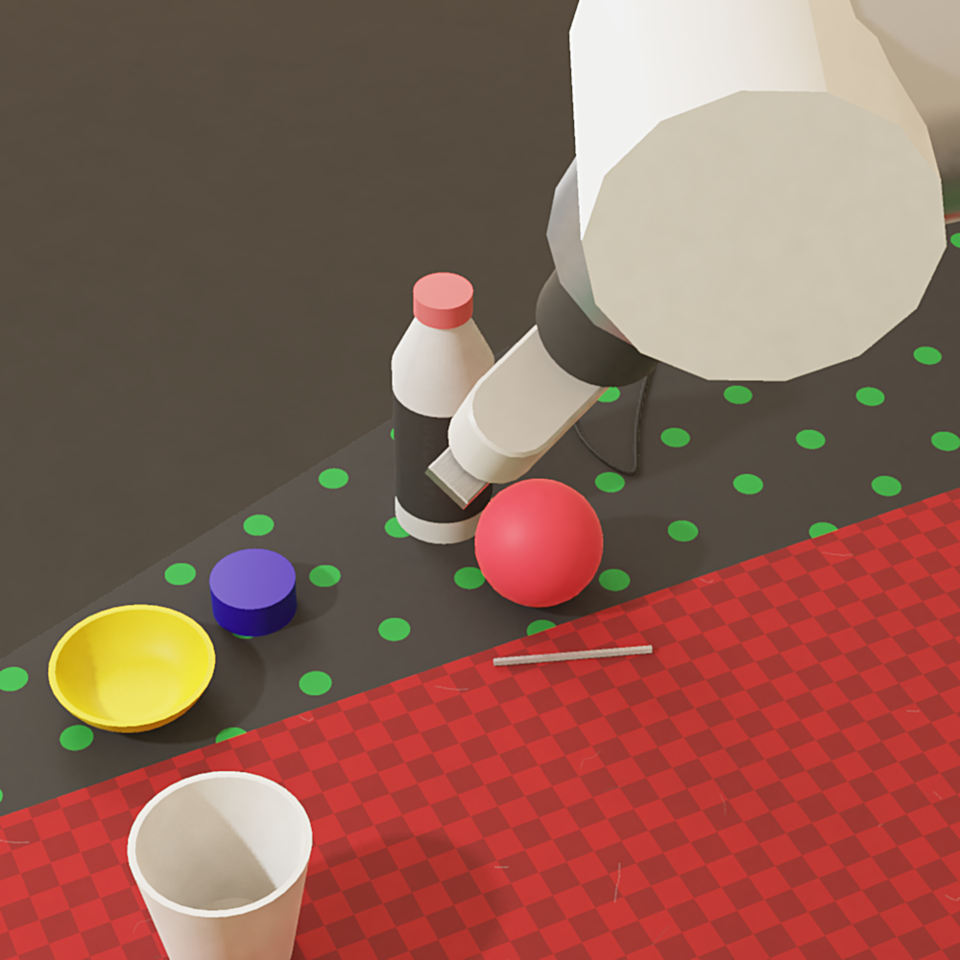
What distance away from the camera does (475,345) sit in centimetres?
115.1

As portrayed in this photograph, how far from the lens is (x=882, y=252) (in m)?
0.582

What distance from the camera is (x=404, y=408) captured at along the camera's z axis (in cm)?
116.7

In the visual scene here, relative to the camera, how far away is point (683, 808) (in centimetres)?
108.6

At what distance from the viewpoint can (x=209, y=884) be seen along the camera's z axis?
3.384 feet

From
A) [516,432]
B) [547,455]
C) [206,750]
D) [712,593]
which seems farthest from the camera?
[547,455]

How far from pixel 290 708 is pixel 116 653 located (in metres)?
0.096

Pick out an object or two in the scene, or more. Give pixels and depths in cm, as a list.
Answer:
- bottle (431, 402): 115.4 cm
- cup (223, 867): 102.9 cm

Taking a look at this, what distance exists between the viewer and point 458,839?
1.071m

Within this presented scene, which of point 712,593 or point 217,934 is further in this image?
point 712,593

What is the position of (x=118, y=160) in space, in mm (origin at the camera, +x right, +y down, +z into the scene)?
(-498, -440, 3097)

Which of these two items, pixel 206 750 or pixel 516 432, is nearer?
pixel 516 432

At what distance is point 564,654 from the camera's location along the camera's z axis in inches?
45.49

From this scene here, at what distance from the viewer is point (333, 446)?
2.662m

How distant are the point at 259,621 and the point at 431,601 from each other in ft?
0.304

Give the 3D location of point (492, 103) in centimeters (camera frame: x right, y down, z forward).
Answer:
(1.9, -53.8, 321.1)

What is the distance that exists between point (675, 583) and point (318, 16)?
2334 mm

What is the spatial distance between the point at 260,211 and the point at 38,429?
19.80 inches
